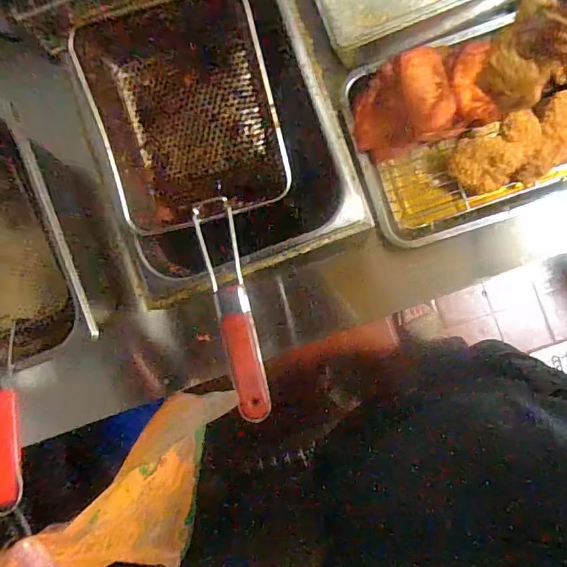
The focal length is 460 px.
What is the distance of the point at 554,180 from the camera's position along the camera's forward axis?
0.641m

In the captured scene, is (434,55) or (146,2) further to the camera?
(434,55)

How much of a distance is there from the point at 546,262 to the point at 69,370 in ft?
4.503

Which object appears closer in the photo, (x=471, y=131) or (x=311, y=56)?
(x=311, y=56)

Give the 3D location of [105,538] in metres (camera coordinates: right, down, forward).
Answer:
(-0.163, 0.235, 0.421)

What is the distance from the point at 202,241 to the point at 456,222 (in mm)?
374

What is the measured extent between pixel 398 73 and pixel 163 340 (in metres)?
0.601

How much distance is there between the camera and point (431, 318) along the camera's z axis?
1389 mm

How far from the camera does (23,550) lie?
0.351m

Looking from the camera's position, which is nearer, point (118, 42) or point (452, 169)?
point (118, 42)

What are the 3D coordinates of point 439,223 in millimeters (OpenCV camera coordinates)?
(227, -87, 665)

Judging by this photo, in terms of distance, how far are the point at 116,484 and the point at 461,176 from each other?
55.8cm

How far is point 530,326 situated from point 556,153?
3.352 ft

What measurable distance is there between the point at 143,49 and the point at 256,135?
153mm

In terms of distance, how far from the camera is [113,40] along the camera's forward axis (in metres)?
0.514

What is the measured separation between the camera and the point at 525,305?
1.465 metres

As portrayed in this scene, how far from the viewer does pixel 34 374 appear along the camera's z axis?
72.3 centimetres

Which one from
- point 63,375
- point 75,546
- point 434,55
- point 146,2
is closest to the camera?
point 75,546

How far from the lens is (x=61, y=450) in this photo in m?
0.646

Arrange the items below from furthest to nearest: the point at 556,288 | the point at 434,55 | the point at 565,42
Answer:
1. the point at 556,288
2. the point at 434,55
3. the point at 565,42

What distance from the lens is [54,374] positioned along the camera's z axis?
0.742 meters

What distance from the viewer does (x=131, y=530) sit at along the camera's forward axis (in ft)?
1.497

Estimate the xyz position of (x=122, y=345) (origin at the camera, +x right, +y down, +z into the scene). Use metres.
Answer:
(-0.286, 0.112, 0.836)
